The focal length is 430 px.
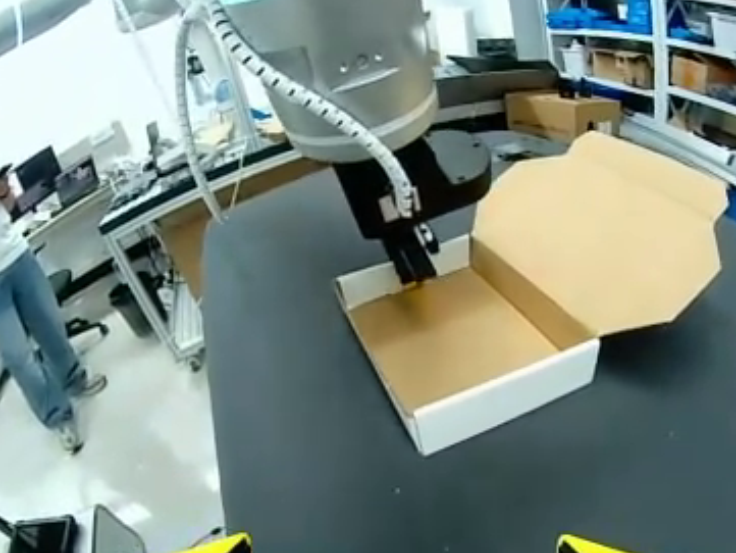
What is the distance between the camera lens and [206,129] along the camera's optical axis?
178.6cm

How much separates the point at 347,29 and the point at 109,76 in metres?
3.359

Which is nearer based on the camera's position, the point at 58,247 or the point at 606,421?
the point at 606,421

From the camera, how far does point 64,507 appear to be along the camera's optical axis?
1.190 meters

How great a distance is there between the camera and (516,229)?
1.265 feet

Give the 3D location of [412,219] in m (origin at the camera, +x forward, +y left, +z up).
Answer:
(0.312, -0.032, 0.042)

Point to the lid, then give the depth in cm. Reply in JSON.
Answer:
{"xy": [606, 233], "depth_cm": 31.6}

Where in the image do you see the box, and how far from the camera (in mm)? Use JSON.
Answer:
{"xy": [463, 339], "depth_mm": 353}

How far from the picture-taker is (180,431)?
4.577 feet

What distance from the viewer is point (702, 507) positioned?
0.575 ft

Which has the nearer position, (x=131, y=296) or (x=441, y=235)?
(x=441, y=235)

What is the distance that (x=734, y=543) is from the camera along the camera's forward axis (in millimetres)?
146

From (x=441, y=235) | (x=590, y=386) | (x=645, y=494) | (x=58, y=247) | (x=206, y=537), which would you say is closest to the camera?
(x=645, y=494)

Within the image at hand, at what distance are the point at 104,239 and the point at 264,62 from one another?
1.457 meters

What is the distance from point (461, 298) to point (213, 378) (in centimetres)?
25.2

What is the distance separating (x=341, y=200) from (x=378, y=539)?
1.855 feet

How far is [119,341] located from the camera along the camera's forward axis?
6.919ft

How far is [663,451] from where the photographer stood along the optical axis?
0.218 meters

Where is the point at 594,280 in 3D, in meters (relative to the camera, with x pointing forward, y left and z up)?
(0.296, -0.170, 0.004)
